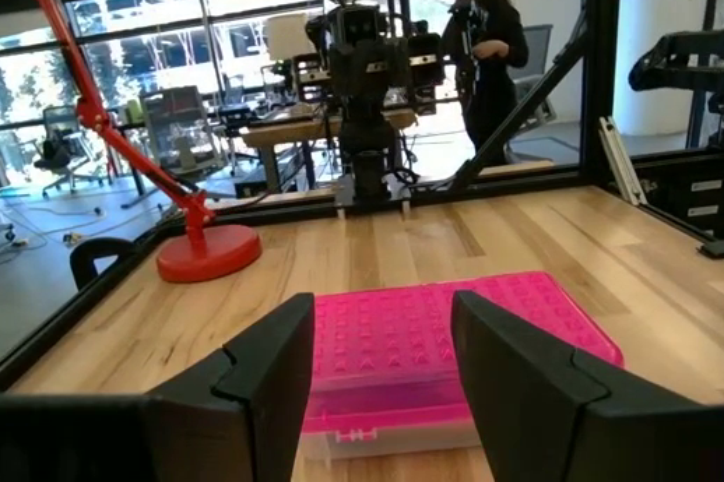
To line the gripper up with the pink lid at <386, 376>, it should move 1.5 cm right and 11.8 cm down.
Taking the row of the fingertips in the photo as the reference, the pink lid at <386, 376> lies below it.
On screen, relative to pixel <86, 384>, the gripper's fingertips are higher.
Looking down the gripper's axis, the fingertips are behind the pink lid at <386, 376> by 13.1 cm.
